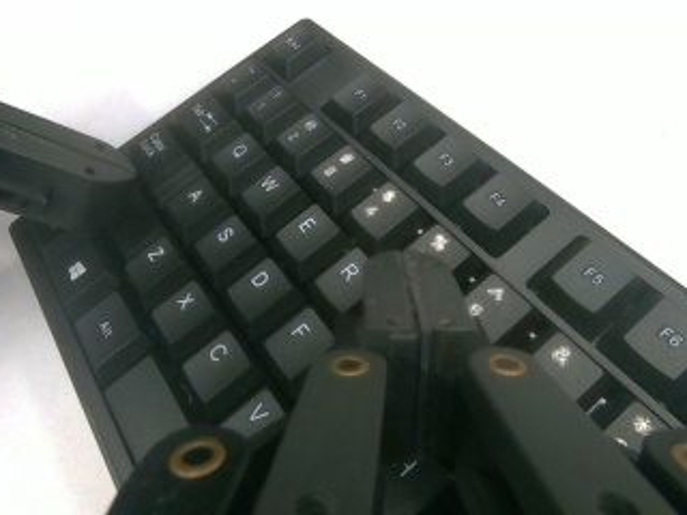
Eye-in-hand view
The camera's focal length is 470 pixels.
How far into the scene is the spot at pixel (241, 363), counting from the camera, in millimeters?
About 112 millimeters.
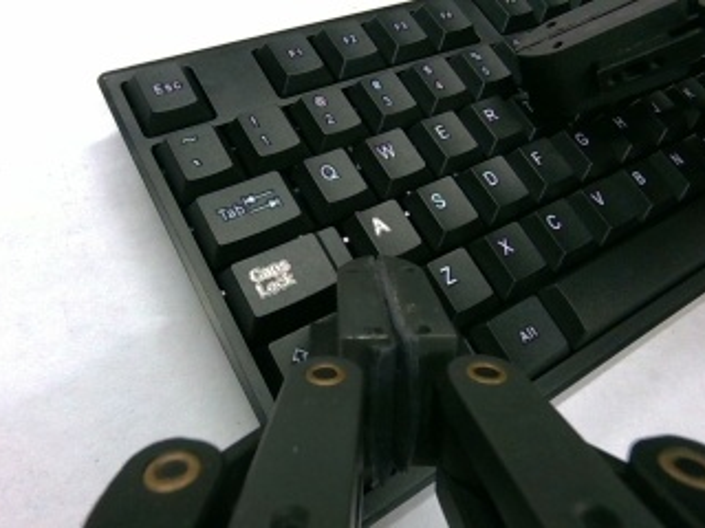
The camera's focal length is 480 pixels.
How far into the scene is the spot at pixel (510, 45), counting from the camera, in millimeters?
About 160 millimeters.
